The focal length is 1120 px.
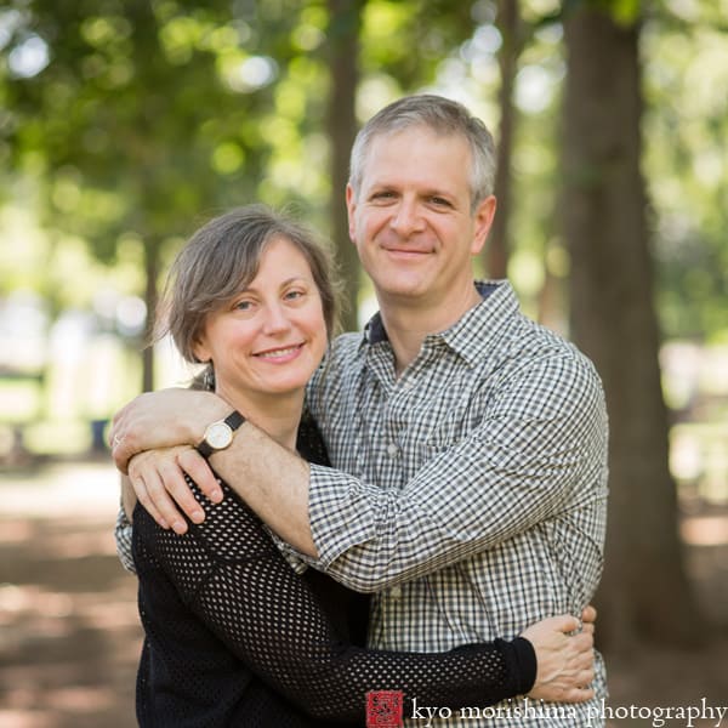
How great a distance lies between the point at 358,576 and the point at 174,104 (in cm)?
831

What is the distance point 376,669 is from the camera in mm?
2715

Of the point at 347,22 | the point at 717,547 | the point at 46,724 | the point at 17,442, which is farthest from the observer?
the point at 17,442

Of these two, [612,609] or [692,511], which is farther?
[692,511]

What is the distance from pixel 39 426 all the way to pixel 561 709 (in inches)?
979

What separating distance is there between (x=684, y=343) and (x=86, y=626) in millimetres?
27503

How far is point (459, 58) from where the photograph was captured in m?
11.7

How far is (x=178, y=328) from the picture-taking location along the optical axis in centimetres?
298

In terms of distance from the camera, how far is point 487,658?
2.77m

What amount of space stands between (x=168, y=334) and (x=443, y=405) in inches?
30.4

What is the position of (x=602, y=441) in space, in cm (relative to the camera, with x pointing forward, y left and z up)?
(303, -64, -21)

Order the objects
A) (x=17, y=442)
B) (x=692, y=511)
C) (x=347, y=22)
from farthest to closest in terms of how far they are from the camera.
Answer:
(x=17, y=442), (x=692, y=511), (x=347, y=22)

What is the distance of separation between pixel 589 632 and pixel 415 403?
77 centimetres

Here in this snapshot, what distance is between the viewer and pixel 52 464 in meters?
22.0

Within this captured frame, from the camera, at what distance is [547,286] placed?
16656 mm

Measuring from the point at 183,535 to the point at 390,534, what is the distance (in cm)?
49

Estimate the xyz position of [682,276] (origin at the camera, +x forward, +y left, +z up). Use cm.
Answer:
(2516, -712, 197)

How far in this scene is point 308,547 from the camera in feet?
8.79

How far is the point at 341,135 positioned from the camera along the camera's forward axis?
8.77 meters

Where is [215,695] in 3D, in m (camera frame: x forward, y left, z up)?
(2.74, 0.36, -0.81)

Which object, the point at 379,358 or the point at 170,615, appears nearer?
the point at 170,615

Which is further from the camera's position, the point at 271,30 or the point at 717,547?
the point at 717,547

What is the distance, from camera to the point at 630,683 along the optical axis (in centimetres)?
752
